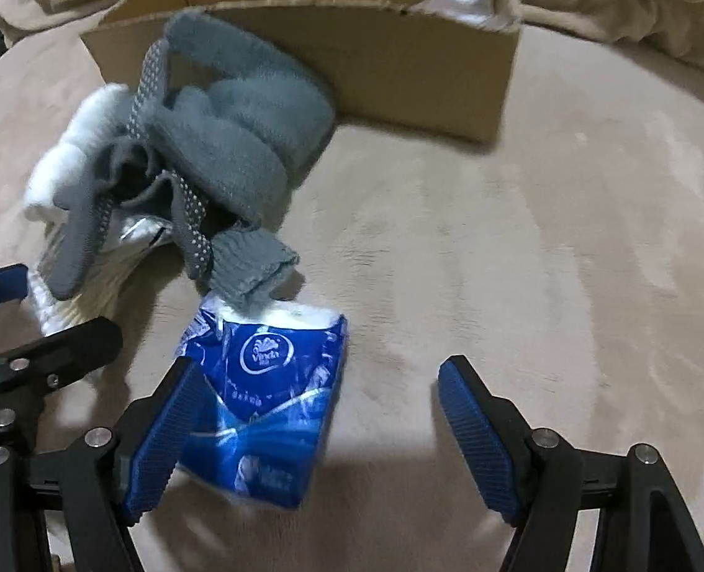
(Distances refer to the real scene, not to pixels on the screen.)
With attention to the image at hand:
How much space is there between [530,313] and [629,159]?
0.140 metres

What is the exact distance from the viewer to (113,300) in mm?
142

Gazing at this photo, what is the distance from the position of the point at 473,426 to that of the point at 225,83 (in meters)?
0.168

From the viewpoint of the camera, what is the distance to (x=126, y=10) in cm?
17.9

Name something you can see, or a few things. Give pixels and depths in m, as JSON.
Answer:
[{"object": "blue tissue pack", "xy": [264, 398], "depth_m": 0.118}]

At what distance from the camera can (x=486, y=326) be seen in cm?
14.3

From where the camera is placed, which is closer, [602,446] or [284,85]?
[602,446]

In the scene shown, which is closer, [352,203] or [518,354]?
[518,354]

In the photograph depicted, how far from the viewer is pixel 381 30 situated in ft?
0.434

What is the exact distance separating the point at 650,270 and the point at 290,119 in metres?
0.191

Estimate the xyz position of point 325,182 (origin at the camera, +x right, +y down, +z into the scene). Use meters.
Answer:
(-0.012, -0.047, 0.170)

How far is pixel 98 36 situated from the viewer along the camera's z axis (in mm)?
154

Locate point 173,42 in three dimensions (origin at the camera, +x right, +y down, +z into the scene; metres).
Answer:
(-0.081, -0.112, 0.137)

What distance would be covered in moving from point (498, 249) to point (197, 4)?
30.0 centimetres

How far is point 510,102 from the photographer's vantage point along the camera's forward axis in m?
0.203

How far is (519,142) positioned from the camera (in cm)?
18.5

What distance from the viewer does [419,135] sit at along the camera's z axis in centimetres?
18.2
